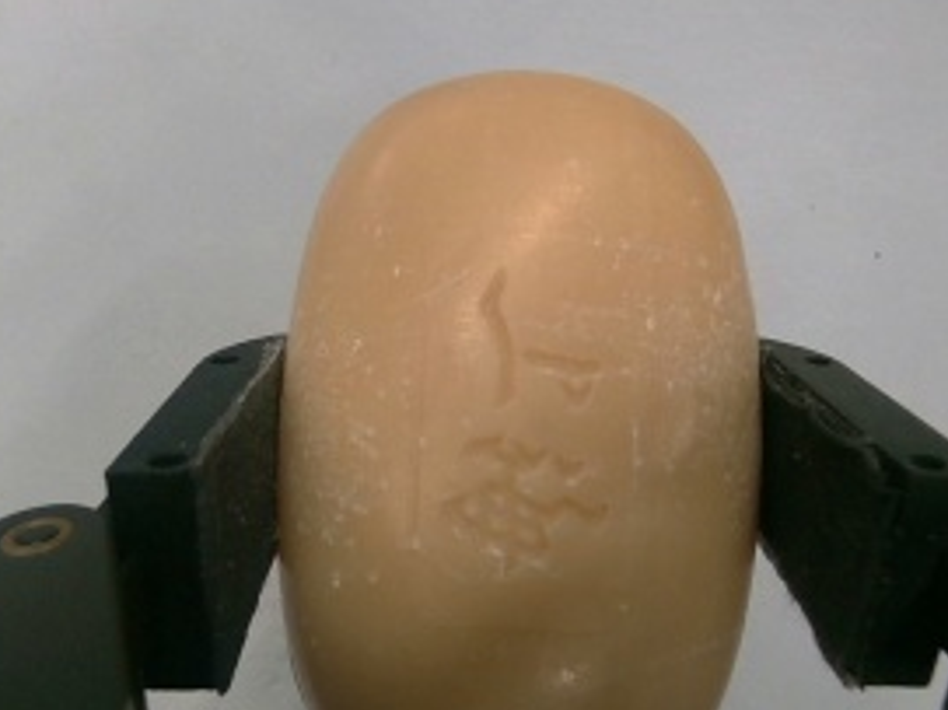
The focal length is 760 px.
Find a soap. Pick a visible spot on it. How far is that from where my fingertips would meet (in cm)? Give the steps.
Where the fingertips would meet: pixel (499, 376), depth ≈ 10.8 cm
Soap: pixel (519, 403), depth ≈ 7.6 cm
Ahead = object depth − fingertip depth = 7.6 − 10.8 = -3.2 cm
Right of the fingertips ≈ 0.1 cm
Down from the fingertips ≈ 0.4 cm
Total distance = √(ahead² + right² + down²) = √((-3.2)² + 0.1² + 0.4²) = 3.2 cm
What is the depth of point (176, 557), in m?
0.071
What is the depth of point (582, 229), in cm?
8.0
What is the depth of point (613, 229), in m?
0.081
